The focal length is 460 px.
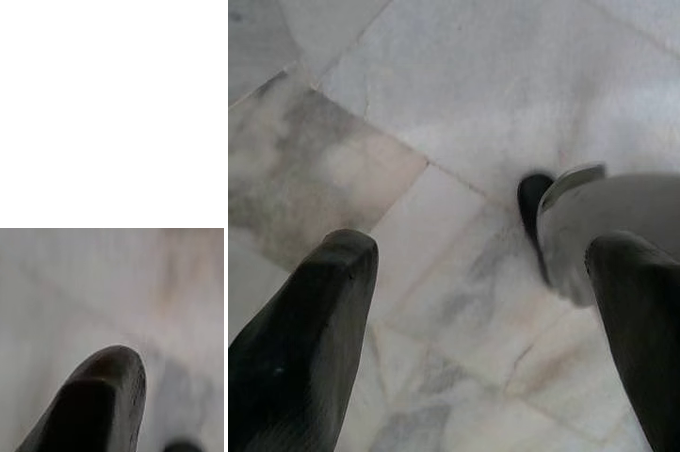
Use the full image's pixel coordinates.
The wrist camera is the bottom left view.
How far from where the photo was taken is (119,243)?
2.200 ft

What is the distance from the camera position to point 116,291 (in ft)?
2.20

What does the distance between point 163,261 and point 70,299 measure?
0.483 feet

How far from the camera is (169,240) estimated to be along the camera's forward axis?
25.71 inches

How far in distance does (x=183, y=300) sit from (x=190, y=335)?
51mm

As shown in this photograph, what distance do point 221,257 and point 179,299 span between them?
0.08m

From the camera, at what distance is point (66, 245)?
27.12 inches

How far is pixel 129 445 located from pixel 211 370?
56.2 centimetres

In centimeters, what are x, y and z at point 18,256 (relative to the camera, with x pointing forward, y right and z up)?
(70.5, -13.8, 12.5)

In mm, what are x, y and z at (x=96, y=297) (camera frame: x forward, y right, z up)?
(676, -21, 62)

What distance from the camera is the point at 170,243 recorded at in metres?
0.65

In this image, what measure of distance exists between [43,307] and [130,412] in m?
0.62

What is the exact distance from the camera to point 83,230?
684 millimetres

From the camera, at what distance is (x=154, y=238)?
0.66 m

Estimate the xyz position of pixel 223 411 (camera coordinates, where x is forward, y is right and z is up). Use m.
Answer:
(0.623, 0.154, -0.099)

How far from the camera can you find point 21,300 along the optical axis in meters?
0.70

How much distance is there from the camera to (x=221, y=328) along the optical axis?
2.065 ft

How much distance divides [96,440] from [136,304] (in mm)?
602
